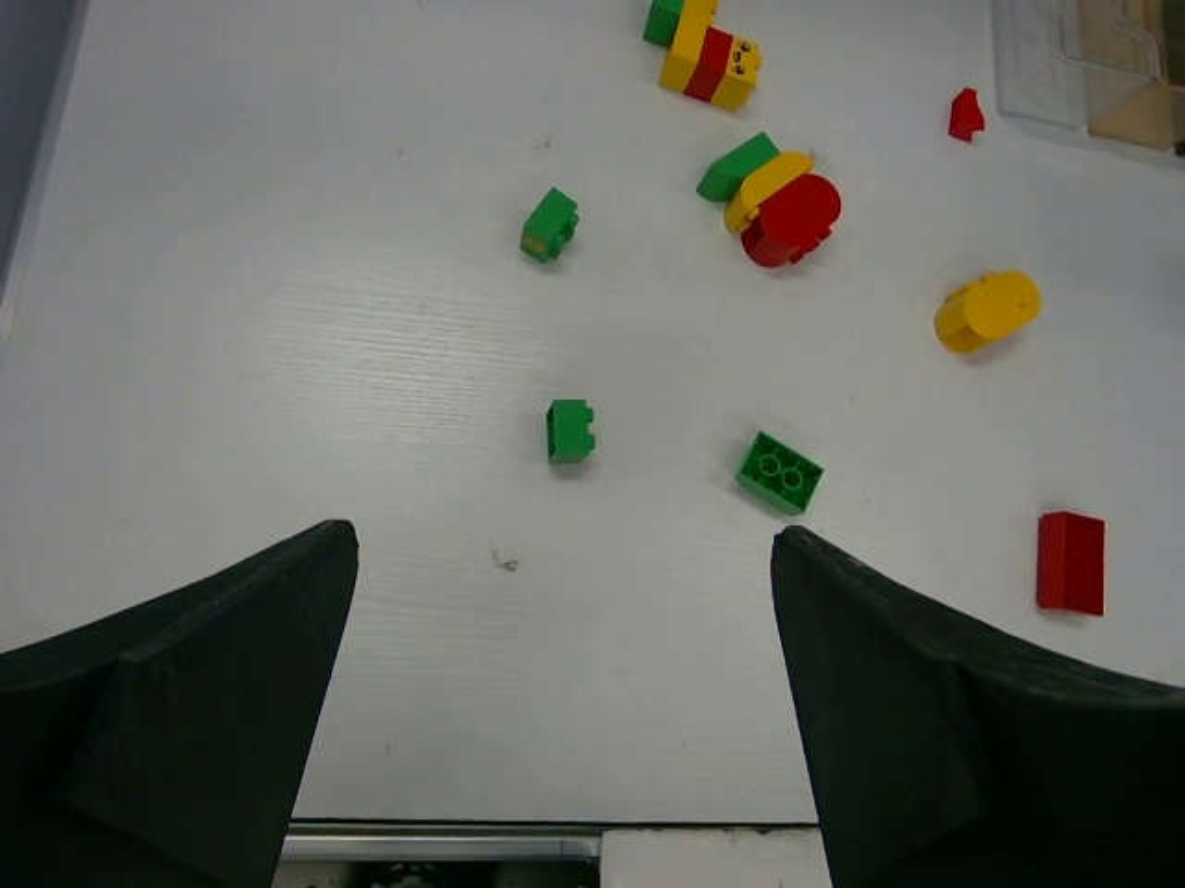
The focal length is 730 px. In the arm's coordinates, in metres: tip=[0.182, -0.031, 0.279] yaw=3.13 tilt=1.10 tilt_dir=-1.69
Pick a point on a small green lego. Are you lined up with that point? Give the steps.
Small green lego: at (780, 476)
Going straight down, the gripper lands at: (484, 583)
Error right in the picture: about 0.171 m
Error up in the picture: about 0.063 m
Picture right, in the arm's axes = (cos(yaw), sin(yaw)) = (cos(3.13), sin(3.13)) = (-1.000, 0.012)
Picture up, in the arm's axes = (-sin(yaw), cos(yaw)) = (-0.012, -1.000)
Move = error right * picture right + error up * picture up = 0.171 * (-1.000, 0.012) + 0.063 * (-0.012, -1.000) = (-0.172, -0.061) m
Goal = tip + move = (0.182, -0.031) + (-0.172, -0.061) = (0.010, -0.092) m
Length of the move = sqrt((-0.172)^2 + (-0.061)^2) = 0.182 m
Lined up (within 0.02 m)? 0.182 >= 0.02, so no
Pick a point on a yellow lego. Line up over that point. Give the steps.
Yellow lego: at (997, 304)
Going straight down, the gripper lands at: (484, 583)
Error right in the picture: about 0.328 m
Error up in the picture: about 0.182 m
Picture right, in the arm's axes = (cos(yaw), sin(yaw)) = (cos(3.13), sin(3.13)) = (-1.000, 0.012)
Picture up, in the arm's axes = (-sin(yaw), cos(yaw)) = (-0.012, -1.000)
Move = error right * picture right + error up * picture up = 0.328 * (-1.000, 0.012) + 0.182 * (-0.012, -1.000) = (-0.330, -0.178) m
Goal = tip + move = (0.182, -0.031) + (-0.330, -0.178) = (-0.148, -0.209) m
Length of the move = sqrt((-0.330)^2 + (-0.178)^2) = 0.375 m
Lined up before moving (within 0.02 m)? 0.375 >= 0.02, so no
